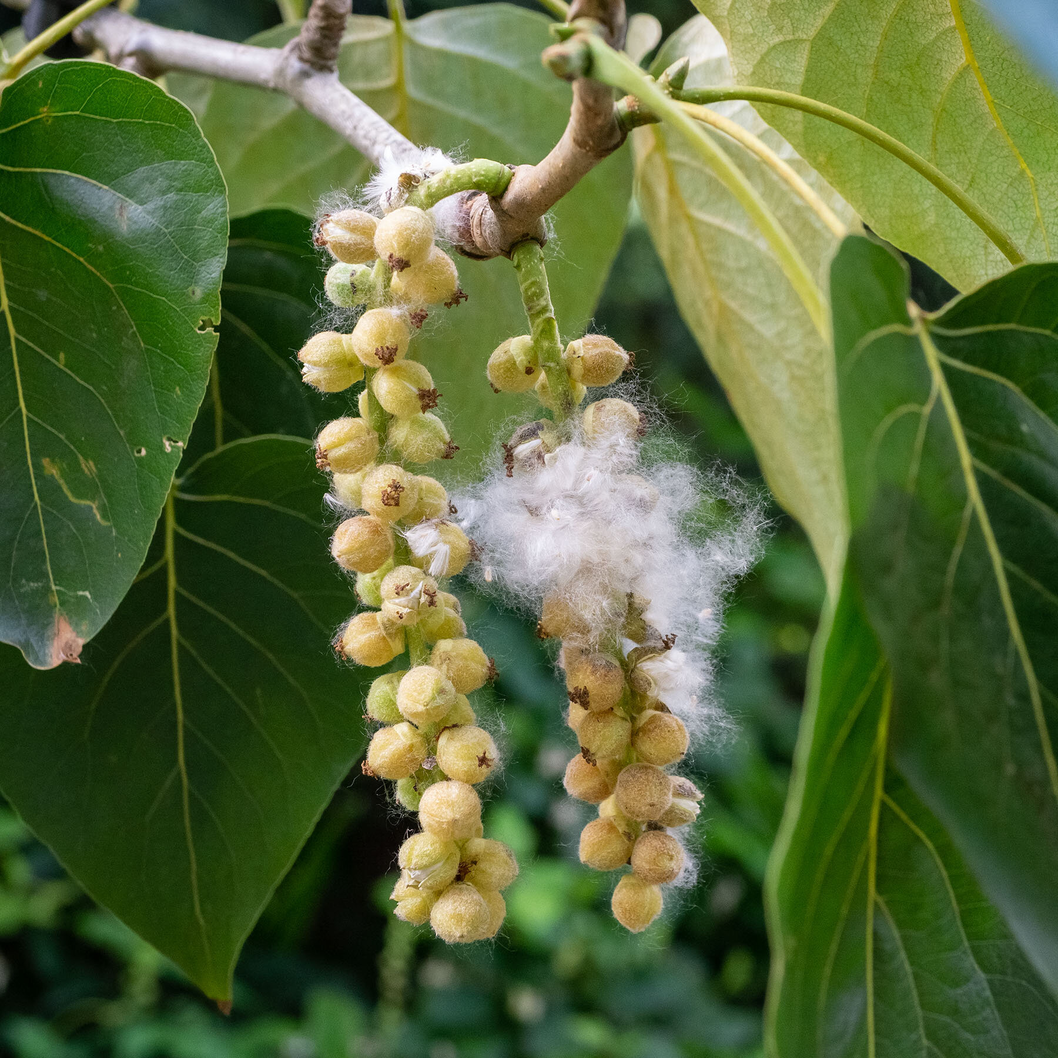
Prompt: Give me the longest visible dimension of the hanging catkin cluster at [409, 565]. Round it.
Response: I'd guess 0.11m.

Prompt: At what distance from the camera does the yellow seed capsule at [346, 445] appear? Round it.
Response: It's 0.23m away.

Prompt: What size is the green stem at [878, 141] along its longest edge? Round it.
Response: I make the green stem at [878, 141] about 0.06m.

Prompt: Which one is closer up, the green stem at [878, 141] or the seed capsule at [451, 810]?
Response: Should be the seed capsule.

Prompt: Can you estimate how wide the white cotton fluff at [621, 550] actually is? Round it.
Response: That'd be about 0.04m.

